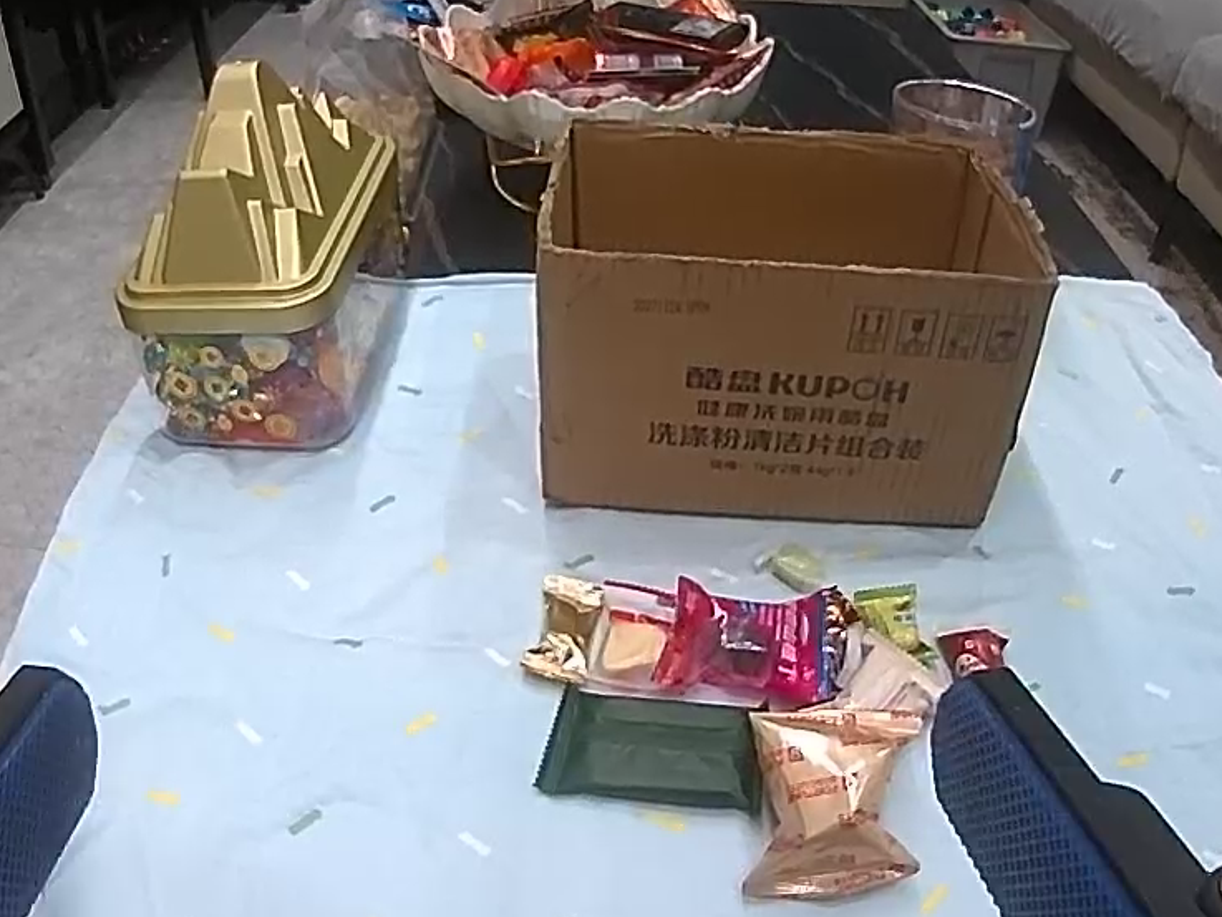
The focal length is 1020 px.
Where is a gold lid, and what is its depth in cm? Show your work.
Location: (281, 189)
Opposite edges: (174, 186), (355, 270)
Size in pixels = sqrt((355 - 174)^2 + (270 - 186)^2) = 200 px
Actual size: about 10.5 cm
Distance from the camera = focal length * actual size / size in pixels = 1020 * 10.5 / 200 = 53.5 cm
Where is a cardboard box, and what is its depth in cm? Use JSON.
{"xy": [770, 325], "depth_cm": 43.1}
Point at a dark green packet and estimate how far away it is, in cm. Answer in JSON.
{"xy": [669, 752], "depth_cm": 39.1}
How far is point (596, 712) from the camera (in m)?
0.414
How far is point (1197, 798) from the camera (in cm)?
34.4
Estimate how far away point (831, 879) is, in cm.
33.5
